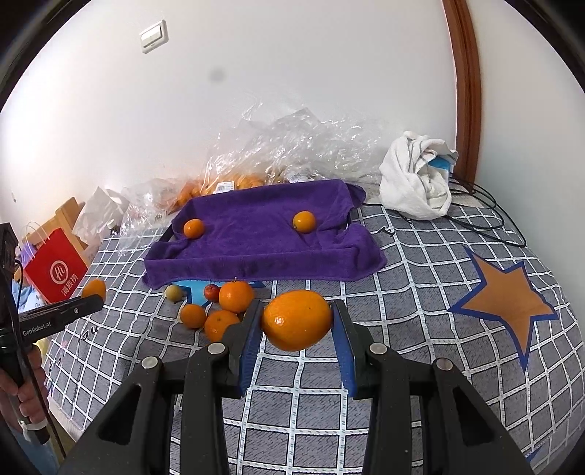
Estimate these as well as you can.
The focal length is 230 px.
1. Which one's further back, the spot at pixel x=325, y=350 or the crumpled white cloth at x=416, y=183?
the crumpled white cloth at x=416, y=183
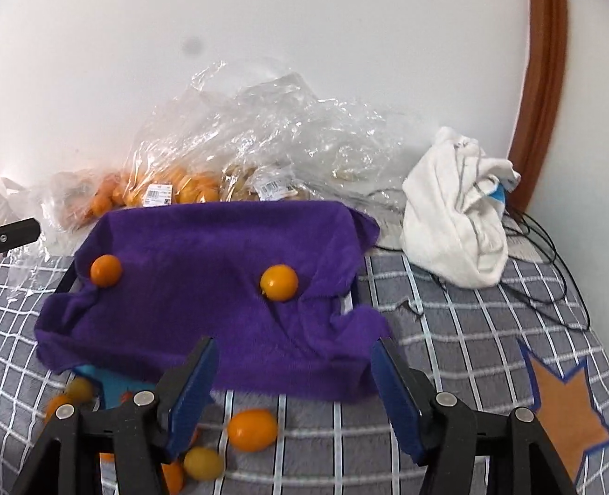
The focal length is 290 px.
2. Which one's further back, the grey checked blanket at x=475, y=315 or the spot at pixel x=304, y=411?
the grey checked blanket at x=475, y=315
